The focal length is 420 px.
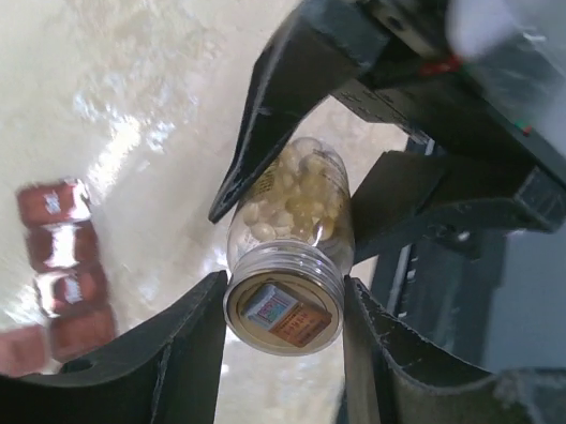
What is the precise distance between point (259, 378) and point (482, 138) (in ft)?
0.890

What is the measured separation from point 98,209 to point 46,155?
5.1 centimetres

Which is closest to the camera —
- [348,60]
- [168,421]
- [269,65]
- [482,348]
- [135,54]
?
[168,421]

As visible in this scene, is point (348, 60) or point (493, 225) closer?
point (348, 60)

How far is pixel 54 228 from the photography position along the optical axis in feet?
0.906

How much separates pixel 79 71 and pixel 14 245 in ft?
0.454

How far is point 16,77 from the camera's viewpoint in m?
0.307

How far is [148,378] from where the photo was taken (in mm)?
69

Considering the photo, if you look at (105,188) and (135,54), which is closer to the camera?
(105,188)

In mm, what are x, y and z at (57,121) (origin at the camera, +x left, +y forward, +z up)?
(164, 312, 66)

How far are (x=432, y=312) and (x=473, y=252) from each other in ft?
0.288

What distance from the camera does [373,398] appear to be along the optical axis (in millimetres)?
79

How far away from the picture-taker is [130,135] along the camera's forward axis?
332mm

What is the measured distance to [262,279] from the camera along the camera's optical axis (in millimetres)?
128

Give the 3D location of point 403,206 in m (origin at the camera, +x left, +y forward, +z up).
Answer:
(-0.048, 0.164, 0.002)

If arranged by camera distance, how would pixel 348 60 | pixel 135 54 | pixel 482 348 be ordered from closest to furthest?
pixel 348 60 < pixel 135 54 < pixel 482 348

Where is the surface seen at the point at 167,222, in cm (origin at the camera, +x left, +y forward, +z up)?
(8.9, 33.0, -0.8)

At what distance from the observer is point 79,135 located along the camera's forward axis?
1.038 ft

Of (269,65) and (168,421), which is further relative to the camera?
(269,65)

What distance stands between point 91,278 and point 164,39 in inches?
8.23

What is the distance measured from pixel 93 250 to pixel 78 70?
0.143 meters

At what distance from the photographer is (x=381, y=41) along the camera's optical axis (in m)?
0.100

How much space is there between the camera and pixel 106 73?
33.4 cm
